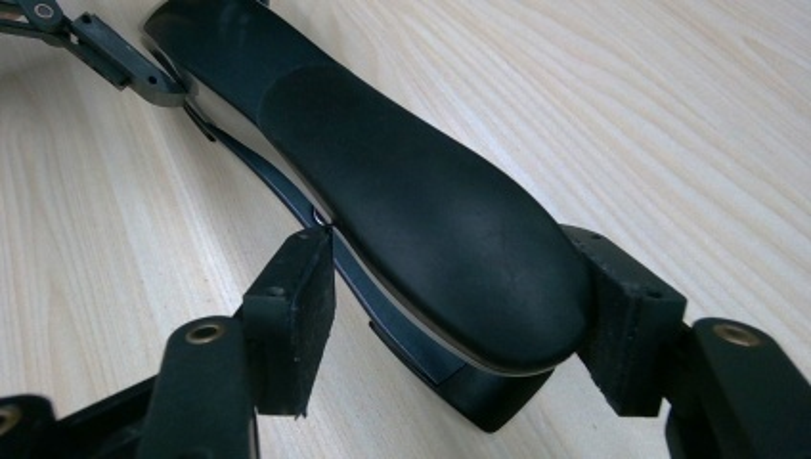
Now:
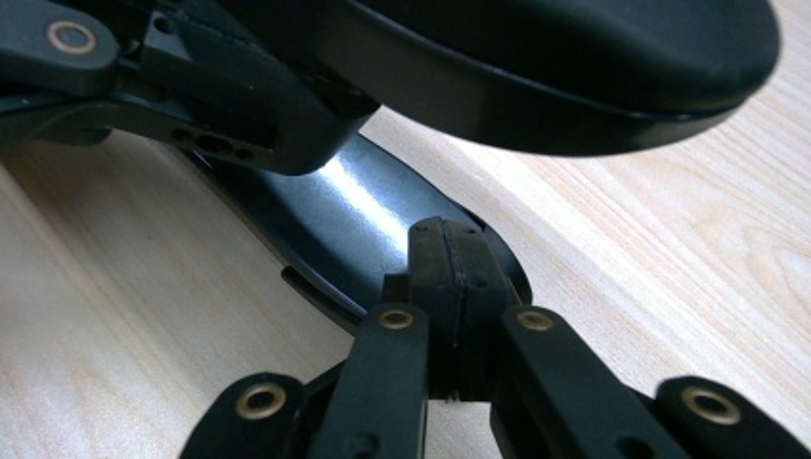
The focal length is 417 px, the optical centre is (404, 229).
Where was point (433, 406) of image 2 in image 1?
out of view
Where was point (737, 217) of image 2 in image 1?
out of view
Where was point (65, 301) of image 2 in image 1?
out of view
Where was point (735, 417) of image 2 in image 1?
on the gripper
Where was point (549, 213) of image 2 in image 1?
out of view
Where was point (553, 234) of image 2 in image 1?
out of view
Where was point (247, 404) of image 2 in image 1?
on the gripper
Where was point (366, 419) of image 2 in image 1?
on the gripper
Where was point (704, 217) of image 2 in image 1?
out of view
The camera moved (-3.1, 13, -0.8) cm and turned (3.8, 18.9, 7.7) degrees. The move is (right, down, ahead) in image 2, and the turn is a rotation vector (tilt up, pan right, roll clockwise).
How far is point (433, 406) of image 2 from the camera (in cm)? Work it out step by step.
Same point in image 1: out of view, so can't triangulate
Estimated depth ≈ 11.3 cm
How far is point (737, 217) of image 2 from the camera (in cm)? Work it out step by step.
Same point in image 1: out of view, so can't triangulate
Estimated depth ≈ 16.3 cm
